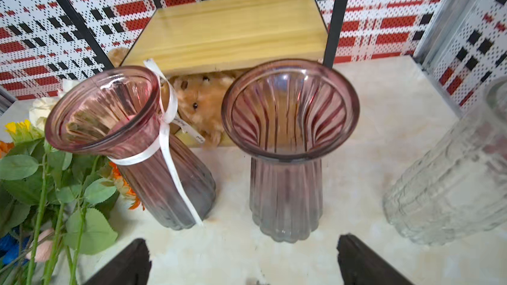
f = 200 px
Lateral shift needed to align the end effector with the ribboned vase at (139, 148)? Something like 0.097 m to the left.
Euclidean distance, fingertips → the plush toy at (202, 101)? Something like 0.271 m.
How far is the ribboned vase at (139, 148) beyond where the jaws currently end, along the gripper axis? 0.099 m along the approach axis.
